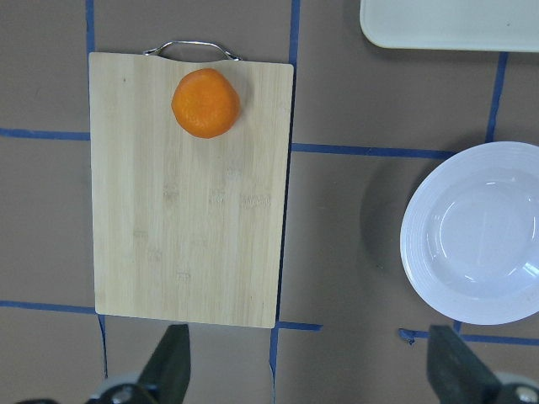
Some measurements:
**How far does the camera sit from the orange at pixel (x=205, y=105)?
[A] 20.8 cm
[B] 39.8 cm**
[B]

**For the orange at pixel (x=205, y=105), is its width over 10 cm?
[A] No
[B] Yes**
[A]

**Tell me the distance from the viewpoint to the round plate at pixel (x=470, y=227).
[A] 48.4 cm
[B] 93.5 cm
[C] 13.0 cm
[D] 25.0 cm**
[A]

